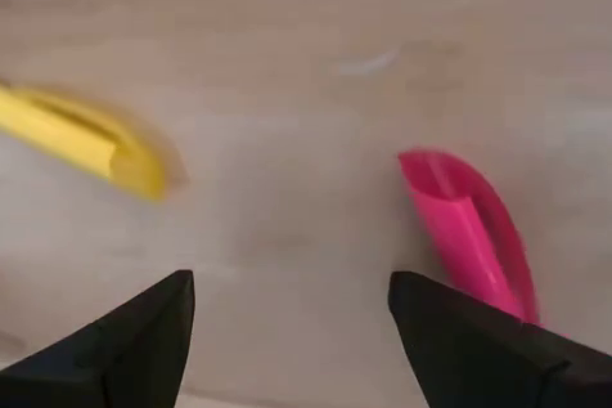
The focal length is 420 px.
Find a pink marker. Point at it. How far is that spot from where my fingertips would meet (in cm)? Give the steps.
Where the fingertips would meet: at (299, 291), depth ≈ 11.0 cm
Pink marker: at (472, 232), depth ≈ 9.9 cm
Forward = object depth − fingertip depth = 9.9 − 11.0 = -1.1 cm
Right of the fingertips ≈ 4.0 cm
Down from the fingertips ≈ -1.6 cm
Total distance = √(forward² + right² + down²) = √((-1.1)² + 4.0² + (-1.6)²) = 4.4 cm
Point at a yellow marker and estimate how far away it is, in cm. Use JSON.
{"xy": [14, 111], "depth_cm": 12.1}
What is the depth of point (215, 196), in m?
0.12
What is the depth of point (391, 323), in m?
0.12
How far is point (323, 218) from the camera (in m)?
0.12
